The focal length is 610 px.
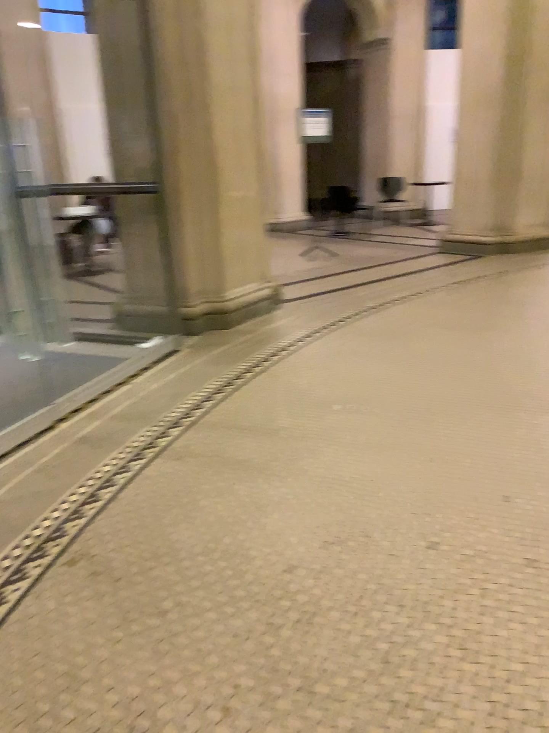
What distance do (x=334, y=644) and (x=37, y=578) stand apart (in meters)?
1.02

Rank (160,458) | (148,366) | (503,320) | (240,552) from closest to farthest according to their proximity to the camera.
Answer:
(240,552)
(160,458)
(148,366)
(503,320)

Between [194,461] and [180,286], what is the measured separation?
90.7 inches

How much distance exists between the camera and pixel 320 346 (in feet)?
14.1

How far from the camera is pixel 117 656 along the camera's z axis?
67.4 inches

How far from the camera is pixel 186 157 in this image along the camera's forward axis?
4.60m

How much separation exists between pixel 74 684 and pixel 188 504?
0.88m

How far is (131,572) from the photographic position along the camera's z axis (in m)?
2.05

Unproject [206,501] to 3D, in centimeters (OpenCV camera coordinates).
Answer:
(-27, 58, 245)

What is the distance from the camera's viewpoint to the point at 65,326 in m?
4.82

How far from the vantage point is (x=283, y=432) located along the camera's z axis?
303cm

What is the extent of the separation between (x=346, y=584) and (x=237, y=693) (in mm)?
520

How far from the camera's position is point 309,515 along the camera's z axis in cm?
234

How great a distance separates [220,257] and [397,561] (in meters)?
3.41

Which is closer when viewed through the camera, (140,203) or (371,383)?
(371,383)

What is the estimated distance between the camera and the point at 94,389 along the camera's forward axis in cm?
357

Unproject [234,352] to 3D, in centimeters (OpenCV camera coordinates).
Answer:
(-27, -4, 426)

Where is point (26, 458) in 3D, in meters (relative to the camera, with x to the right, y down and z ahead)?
(-1.17, 0.47, 2.87)

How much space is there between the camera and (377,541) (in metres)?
2.16

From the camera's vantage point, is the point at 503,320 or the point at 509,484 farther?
the point at 503,320

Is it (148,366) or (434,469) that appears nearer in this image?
(434,469)

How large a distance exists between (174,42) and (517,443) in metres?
3.56

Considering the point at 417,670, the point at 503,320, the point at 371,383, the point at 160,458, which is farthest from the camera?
the point at 503,320
